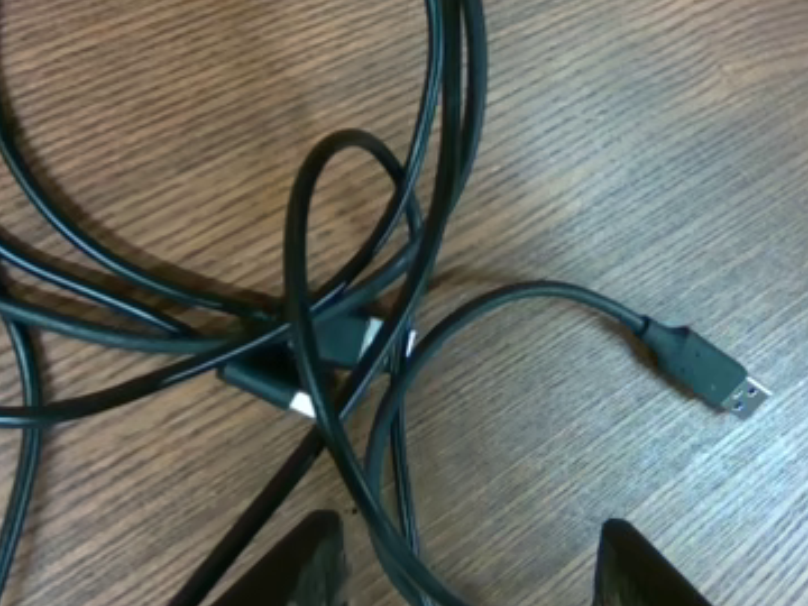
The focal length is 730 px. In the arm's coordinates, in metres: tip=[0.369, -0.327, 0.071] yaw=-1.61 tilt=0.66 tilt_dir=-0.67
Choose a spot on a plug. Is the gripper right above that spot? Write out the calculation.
Plug: pixel (690, 360)
Where the gripper would land: (341, 467)
Gap right in the picture ≈ 0.101 m
Gap up in the picture ≈ 0.022 m
Picture right, in the arm's axes = (cos(yaw), sin(yaw)) = (cos(-1.61), sin(-1.61)) = (-0.039, -0.999)
Picture up, in the arm's axes = (-sin(yaw), cos(yaw)) = (0.999, -0.039)
Move = gap right * picture right + gap up * picture up = 0.101 * (-0.039, -0.999) + 0.022 * (0.999, -0.039) = (0.018, -0.102) m
Target = tip + move = (0.369, -0.327) + (0.018, -0.102) = (0.387, -0.429) m
Distance to move = sqrt(0.018^2 + (-0.102)^2) = 0.104 m
Lined up (within 0.02 m)? 0.104 >= 0.02, so no
